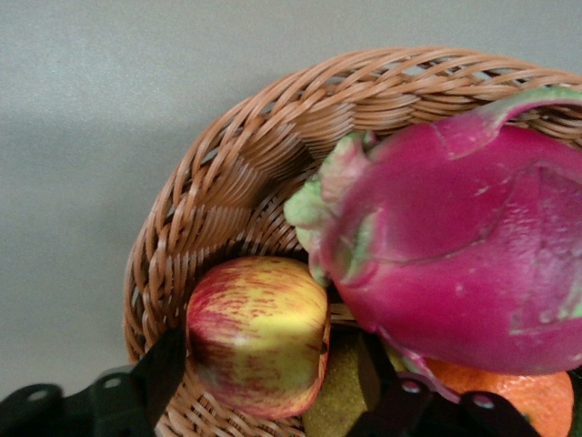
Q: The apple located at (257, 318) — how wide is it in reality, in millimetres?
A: 55 mm
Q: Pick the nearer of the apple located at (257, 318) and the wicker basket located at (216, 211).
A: the apple
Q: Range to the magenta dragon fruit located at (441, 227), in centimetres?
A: 10.4 cm
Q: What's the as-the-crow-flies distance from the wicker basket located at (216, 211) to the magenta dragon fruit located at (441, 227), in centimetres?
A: 9.0 cm
